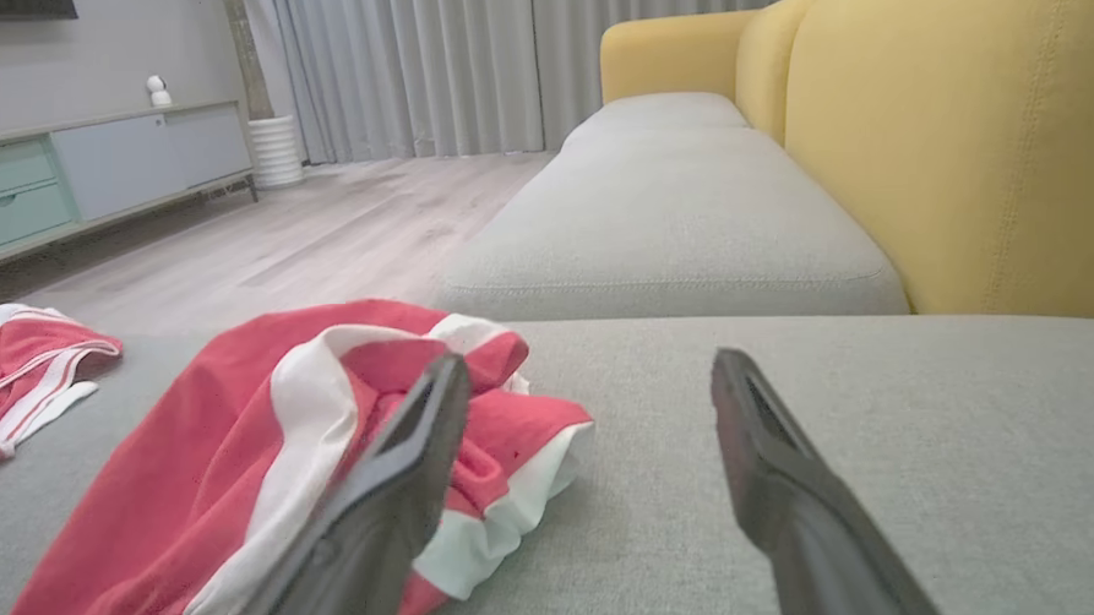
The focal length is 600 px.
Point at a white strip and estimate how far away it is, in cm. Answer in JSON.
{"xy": [474, 542], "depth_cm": 23.5}
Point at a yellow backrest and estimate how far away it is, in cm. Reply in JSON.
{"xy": [1078, 86], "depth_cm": 48.6}
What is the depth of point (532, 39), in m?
3.645
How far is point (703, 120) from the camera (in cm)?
174.6
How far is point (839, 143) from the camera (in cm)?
103.1
